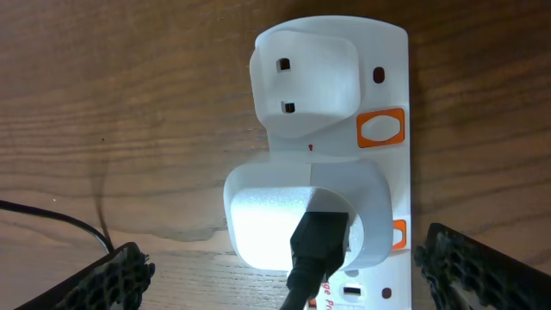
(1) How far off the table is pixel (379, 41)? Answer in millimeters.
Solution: 26 millimetres.
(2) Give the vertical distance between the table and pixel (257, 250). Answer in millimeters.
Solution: 57 millimetres.
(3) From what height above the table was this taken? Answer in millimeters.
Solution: 152 millimetres.
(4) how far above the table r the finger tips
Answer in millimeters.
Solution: 74 millimetres.
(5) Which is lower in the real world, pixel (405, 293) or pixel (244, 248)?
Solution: Pixel (405, 293).
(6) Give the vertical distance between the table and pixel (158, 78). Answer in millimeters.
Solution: 0 millimetres.
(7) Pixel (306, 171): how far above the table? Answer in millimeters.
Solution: 54 millimetres.
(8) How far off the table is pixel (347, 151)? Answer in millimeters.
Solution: 27 millimetres.
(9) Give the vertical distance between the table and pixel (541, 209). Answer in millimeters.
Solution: 0 millimetres.
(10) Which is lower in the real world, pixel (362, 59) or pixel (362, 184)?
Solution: Pixel (362, 59).
